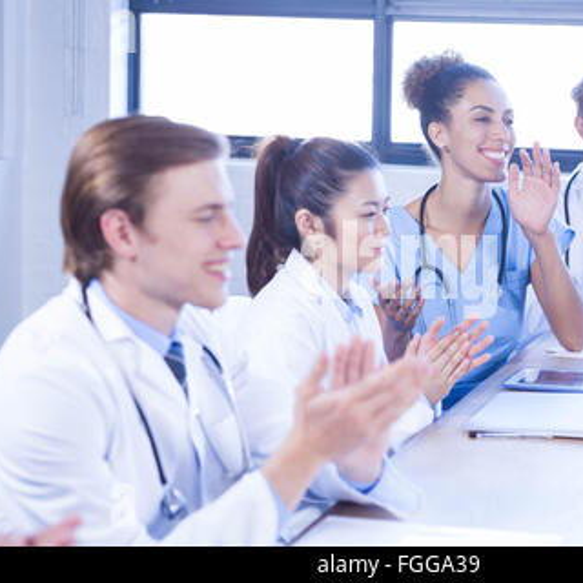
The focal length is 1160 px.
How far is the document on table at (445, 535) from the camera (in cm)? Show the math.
Endpoints: (301, 537), (560, 537)
True size: about 31.4 cm
Apparent size = 560 - 301 = 259 px
Depth = focal length * true size / apparent size = 1160 * 31.4 / 259 = 140.6 cm
